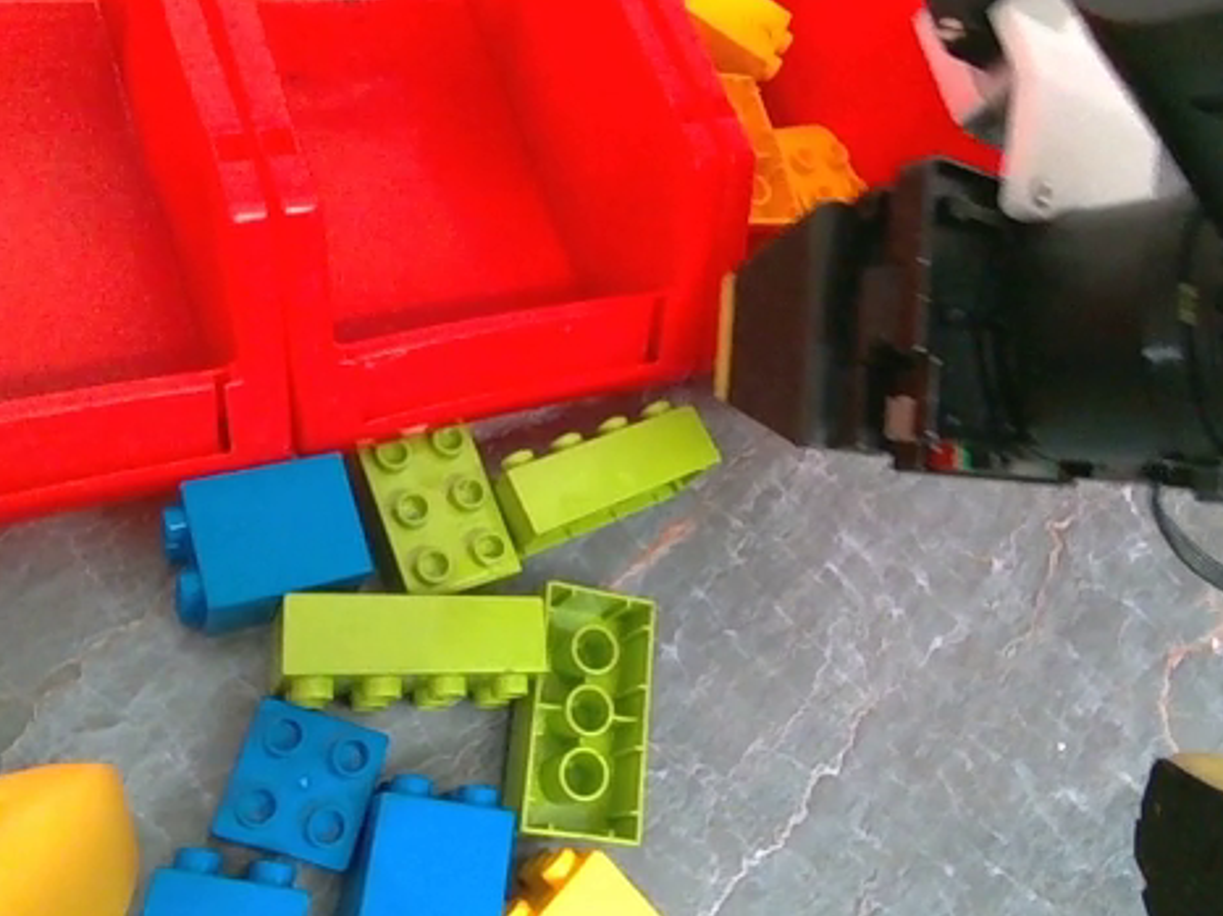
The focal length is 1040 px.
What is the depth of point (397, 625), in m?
0.246
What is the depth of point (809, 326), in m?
0.245
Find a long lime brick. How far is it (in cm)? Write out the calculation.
Position in the image: (413, 644)
Endpoints: (276, 652), (547, 652)
Span in the image = 547 - 276 = 271 px
True span ≈ 6.4 cm
Distance from the camera = focal length · true span / span in the image = 1040 · 6.4 / 271 = 24.6 cm
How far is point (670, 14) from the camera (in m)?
0.291
